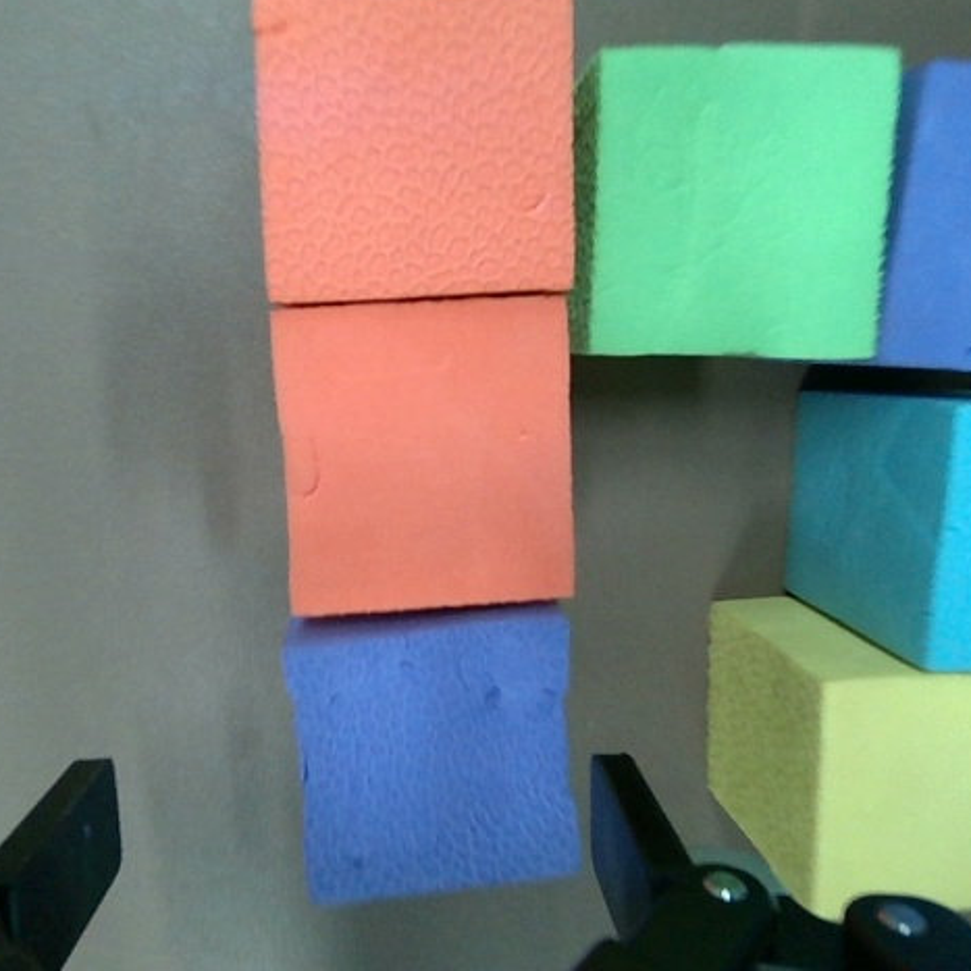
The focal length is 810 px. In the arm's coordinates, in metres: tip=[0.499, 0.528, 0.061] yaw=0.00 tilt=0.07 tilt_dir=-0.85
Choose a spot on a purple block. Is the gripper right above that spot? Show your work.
Purple block: at (429, 712)
Spot straight below the gripper: (354, 761)
Gap right in the image ≈ 0.016 m
Gap up in the image ≈ 0.010 m
Image right, in the arm's axes = (cos(yaw), sin(yaw)) = (cos(0.00), sin(0.00)) = (1.000, 0.000)
Image up, in the arm's axes = (-sin(yaw), cos(yaw)) = (0.000, 1.000)
Move = gap right · image right + gap up · image up = 0.016 · (1.000, 0.000) + 0.010 · (0.000, 1.000) = (0.016, 0.010) m
Goal = tip + move = (0.499, 0.528) + (0.016, 0.010) = (0.515, 0.538) m
Distance to move = √(0.016² + 0.010²) = 0.019 m
Lined up (within 0.02 m)? 0.019 < 0.02, so yes
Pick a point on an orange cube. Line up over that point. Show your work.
Orange cube: at (425, 410)
Spot straight below the gripper: (354, 761)
Gap right in the image ≈ 0.015 m
Gap up in the image ≈ 0.072 m
Image right, in the arm's axes = (cos(yaw), sin(yaw)) = (cos(0.00), sin(0.00)) = (1.000, 0.000)
Image up, in the arm's axes = (-sin(yaw), cos(yaw)) = (0.000, 1.000)
Move = gap right · image right + gap up · image up = 0.015 · (1.000, 0.000) + 0.072 · (0.000, 1.000) = (0.015, 0.072) m
Goal = tip + move = (0.499, 0.528) + (0.015, 0.072) = (0.514, 0.600) m
Distance to move = √(0.015² + 0.072²) = 0.074 m
Already lined up (within 0.02 m)? 0.074 ≥ 0.02, so no
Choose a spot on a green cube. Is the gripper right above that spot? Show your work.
Green cube: at (732, 165)
Spot straight below the gripper: (354, 761)
Gap right in the image ≈ 0.076 m
Gap up in the image ≈ 0.119 m
Image right, in the arm's axes = (cos(yaw), sin(yaw)) = (cos(0.00), sin(0.00)) = (1.000, 0.000)
Image up, in the arm's axes = (-sin(yaw), cos(yaw)) = (0.000, 1.000)
Move = gap right · image right + gap up · image up = 0.076 · (1.000, 0.000) + 0.119 · (0.000, 1.000) = (0.076, 0.119) m
Goal = tip + move = (0.499, 0.528) + (0.076, 0.119) = (0.575, 0.647) m
Distance to move = √(0.076² + 0.119²) = 0.141 m
Lined up (within 0.02 m)? 0.141 ≥ 0.02, so no
